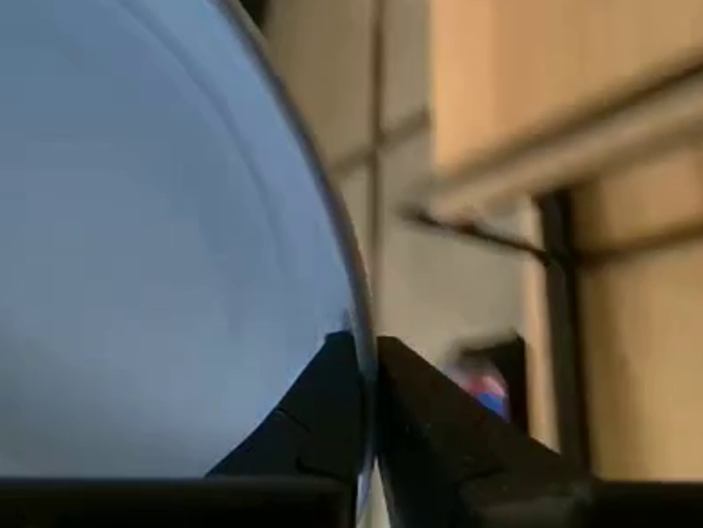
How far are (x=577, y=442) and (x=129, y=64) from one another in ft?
1.226

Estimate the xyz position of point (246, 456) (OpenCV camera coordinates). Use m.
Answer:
(-0.011, 0.021, 0.063)

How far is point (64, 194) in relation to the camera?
133 millimetres

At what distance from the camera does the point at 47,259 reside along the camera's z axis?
14.3cm

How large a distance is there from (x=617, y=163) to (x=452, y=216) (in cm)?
9.4

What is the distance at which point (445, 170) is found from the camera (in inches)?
13.65

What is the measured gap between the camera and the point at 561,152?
274 millimetres

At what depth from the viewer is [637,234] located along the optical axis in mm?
401

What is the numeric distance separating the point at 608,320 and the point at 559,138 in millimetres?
179

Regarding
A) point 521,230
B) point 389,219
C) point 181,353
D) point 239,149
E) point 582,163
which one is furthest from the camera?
point 389,219

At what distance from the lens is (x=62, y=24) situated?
11.0cm

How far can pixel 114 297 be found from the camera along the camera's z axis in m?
0.141

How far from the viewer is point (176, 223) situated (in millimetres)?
125

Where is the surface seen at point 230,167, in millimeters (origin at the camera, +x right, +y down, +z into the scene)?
(-23, -19, 111)

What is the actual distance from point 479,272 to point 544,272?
128.8 cm

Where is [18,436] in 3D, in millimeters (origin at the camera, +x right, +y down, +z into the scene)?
(-96, 50, 163)

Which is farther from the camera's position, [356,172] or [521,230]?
[356,172]

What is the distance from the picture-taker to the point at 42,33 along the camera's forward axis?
0.370ft

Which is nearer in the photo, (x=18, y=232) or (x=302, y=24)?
(x=18, y=232)

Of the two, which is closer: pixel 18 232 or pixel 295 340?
pixel 295 340

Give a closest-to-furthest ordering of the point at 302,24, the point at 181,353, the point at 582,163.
the point at 181,353 → the point at 582,163 → the point at 302,24

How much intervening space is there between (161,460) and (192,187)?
0.251 ft

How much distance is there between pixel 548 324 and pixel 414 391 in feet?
1.204
